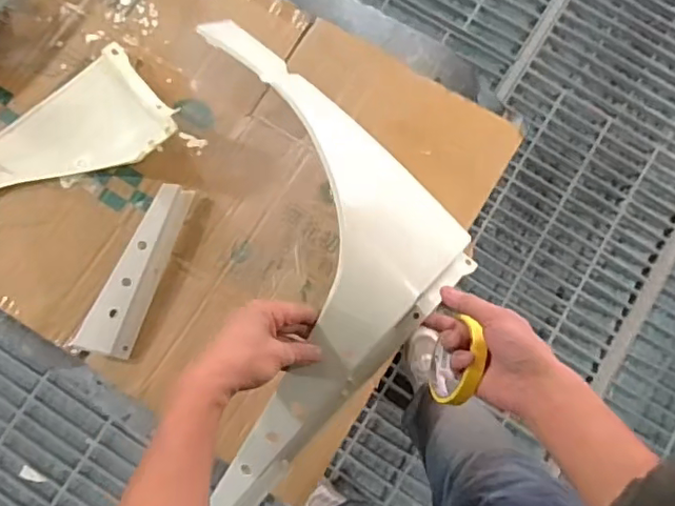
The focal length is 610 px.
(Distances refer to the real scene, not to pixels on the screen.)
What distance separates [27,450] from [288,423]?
1088 millimetres

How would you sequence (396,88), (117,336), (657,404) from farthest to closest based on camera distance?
(657,404)
(396,88)
(117,336)

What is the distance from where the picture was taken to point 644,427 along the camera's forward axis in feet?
4.597

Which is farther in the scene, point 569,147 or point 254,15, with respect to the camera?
point 569,147

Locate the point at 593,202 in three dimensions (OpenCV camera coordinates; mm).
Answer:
(628, -124, 1500)

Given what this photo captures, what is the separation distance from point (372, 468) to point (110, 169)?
2.967ft

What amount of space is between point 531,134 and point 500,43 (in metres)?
0.246

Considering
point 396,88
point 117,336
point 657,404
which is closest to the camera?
point 117,336

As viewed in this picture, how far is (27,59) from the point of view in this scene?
2.935 ft

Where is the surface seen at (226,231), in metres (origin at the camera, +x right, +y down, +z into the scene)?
(-0.153, -0.029, 0.836)

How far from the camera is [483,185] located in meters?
0.848

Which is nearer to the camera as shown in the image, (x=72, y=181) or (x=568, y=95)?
(x=72, y=181)

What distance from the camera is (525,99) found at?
152.6 centimetres

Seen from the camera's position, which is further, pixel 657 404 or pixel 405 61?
pixel 657 404

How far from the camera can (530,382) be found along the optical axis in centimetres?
49.5

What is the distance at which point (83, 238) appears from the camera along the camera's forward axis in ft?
2.725

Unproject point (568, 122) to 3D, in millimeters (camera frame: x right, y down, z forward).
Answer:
(576, -326, 1525)

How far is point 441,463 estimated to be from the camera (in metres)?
0.751

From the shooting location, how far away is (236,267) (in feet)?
2.705

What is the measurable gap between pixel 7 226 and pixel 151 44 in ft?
1.094

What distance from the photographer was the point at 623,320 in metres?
1.429

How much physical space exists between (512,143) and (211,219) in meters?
0.429

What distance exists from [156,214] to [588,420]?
1.901 ft
